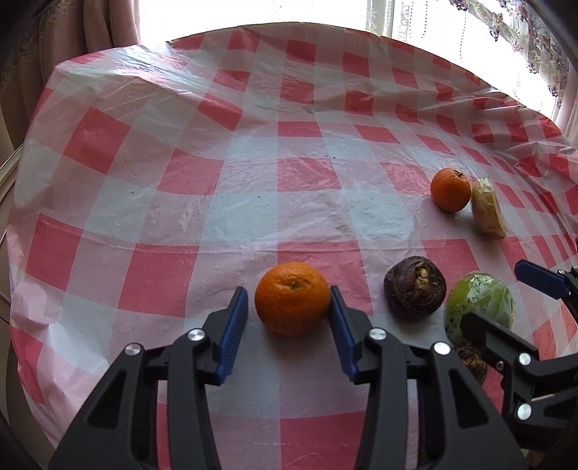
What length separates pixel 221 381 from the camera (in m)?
0.06

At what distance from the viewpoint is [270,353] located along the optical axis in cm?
10.9

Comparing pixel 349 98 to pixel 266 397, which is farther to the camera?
pixel 349 98

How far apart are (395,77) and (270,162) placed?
37.2cm

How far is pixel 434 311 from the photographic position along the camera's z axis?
10.8 cm

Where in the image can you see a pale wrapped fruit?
(488, 208)

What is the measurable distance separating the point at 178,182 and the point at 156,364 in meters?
0.17

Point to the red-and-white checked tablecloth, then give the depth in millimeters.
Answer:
(181,203), 177 millimeters

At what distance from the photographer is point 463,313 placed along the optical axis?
3.92 inches

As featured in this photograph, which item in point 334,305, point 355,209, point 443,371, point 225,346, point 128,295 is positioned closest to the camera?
point 443,371

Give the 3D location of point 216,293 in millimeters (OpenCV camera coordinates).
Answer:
(-44, 34, 130)

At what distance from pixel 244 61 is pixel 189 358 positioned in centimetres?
42.5

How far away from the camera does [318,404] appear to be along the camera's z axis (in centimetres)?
9.0

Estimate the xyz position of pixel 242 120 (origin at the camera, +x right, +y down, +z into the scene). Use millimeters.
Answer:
(-59, -154, 257)

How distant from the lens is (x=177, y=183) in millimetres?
187

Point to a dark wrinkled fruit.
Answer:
(414,287)

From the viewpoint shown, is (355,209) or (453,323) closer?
(453,323)

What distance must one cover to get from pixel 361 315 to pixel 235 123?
0.26 meters

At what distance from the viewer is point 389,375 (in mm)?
54

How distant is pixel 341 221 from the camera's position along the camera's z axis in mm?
167
